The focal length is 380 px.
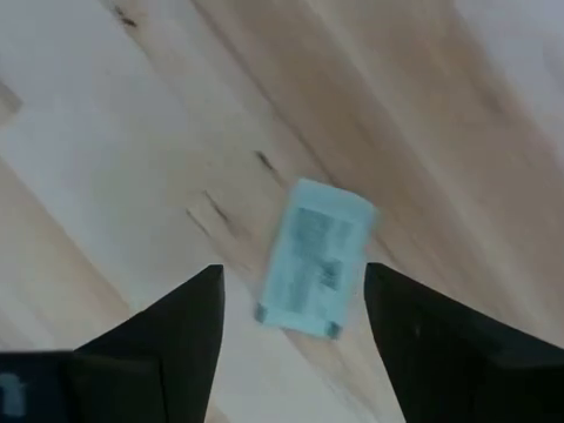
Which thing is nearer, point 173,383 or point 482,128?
point 173,383

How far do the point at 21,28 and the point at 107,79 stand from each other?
3.7 centimetres

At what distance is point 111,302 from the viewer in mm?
152

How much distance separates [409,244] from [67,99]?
146mm

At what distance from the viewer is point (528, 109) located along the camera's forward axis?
0.498ft

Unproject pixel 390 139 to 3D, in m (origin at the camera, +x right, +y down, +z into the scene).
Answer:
(0.042, -0.028, 0.150)

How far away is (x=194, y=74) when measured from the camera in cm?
14.3

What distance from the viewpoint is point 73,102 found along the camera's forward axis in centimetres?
14.2

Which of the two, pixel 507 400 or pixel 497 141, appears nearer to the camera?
pixel 507 400

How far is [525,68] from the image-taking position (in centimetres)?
15.0

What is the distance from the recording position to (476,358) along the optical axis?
6.1 centimetres

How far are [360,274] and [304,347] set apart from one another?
38 mm

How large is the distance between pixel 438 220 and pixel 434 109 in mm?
43

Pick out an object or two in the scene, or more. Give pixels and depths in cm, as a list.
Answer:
- packet (315,257): 15.2 cm

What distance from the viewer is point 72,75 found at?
141 mm

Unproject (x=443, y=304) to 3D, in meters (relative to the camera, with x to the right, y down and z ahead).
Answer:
(0.033, 0.019, 0.079)

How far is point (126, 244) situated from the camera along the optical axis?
0.492 ft
